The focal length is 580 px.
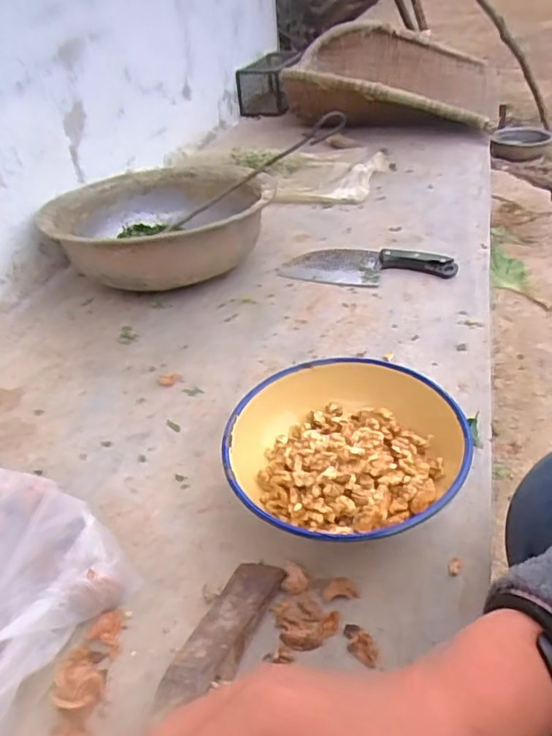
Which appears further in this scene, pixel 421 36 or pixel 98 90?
pixel 421 36

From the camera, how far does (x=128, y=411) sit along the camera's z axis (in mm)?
633

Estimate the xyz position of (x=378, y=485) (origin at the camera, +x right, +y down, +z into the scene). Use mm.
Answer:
(81, 93, 456)

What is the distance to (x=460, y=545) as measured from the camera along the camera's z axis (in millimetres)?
469

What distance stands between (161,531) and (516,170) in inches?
71.47

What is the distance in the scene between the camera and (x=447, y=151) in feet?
3.917

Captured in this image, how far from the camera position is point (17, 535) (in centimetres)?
46.9

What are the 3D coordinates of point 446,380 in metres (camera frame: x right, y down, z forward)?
(0.186, 0.013, 0.631)

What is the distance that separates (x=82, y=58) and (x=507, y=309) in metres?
0.918

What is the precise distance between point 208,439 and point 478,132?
97.4 cm

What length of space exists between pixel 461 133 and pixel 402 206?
1.167ft

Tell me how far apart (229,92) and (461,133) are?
0.564 meters

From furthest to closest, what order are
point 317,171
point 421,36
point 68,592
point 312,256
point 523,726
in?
point 421,36
point 317,171
point 312,256
point 68,592
point 523,726

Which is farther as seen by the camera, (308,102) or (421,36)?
(421,36)

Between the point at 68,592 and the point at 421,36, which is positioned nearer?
the point at 68,592

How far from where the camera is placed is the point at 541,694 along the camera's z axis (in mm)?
222

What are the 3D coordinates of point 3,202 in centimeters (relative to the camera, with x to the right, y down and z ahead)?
(-36.3, -22.0, 77.1)

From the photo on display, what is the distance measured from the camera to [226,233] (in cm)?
75.2

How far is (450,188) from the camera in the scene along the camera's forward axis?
1040 millimetres

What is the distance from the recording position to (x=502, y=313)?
3.938 ft

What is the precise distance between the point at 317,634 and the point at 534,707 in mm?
216

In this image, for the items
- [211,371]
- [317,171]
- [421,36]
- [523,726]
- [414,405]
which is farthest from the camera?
[421,36]

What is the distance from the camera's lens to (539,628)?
0.237m
